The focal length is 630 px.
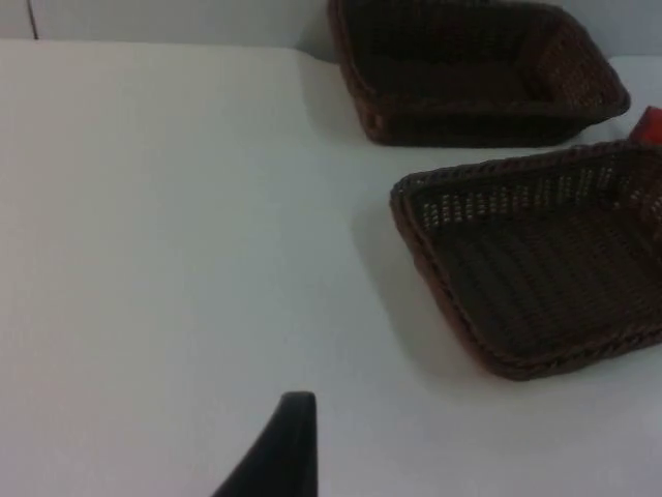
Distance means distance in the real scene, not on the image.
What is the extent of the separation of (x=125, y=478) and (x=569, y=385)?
1.073 feet

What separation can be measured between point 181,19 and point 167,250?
0.290 m

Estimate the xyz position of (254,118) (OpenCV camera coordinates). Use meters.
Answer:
(-0.080, -0.141, 0.634)

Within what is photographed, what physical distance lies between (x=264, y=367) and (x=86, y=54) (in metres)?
0.403

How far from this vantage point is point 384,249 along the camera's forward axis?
552 millimetres

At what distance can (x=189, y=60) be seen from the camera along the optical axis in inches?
26.62

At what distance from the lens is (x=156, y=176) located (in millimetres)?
564

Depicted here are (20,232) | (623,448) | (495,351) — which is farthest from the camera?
(20,232)

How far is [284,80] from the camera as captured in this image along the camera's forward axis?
0.681 meters

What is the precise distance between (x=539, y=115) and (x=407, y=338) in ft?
0.854

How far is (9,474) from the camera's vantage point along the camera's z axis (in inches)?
15.22

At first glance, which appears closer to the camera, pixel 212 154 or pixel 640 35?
pixel 212 154

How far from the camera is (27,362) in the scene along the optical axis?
43.4 cm

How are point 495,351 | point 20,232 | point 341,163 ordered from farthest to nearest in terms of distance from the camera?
point 341,163 → point 20,232 → point 495,351

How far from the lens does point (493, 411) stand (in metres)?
0.468

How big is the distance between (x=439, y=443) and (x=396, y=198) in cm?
18.7

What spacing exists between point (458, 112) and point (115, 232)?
319mm

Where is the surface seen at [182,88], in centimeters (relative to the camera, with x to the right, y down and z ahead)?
(-15.4, -17.3, 64.6)

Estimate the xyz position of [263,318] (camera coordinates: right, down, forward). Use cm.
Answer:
(-5.5, 4.5, 48.7)

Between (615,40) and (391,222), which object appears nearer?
(391,222)

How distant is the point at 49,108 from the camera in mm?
597

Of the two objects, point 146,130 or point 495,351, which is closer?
point 495,351

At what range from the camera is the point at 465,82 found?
27.66 inches
